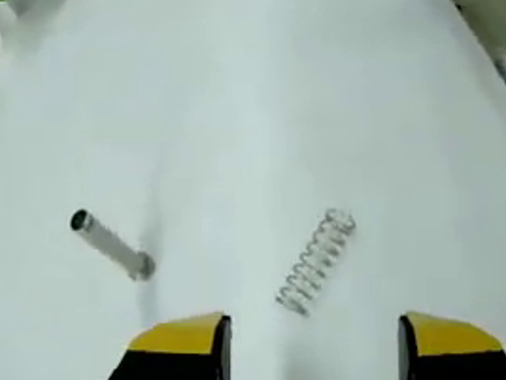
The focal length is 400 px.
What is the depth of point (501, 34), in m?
1.440
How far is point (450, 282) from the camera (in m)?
0.170
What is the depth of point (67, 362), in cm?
16.7
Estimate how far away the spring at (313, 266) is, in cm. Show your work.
Real size ≈ 5.6 cm
Opposite edges: (288, 310), (345, 212)
Size in pixels = √((345 − 288)² + (310 − 212)²) = 113 px
Depth = focal length × real size / size in pixels = 400 × 5.6 / 113 = 19.8 cm
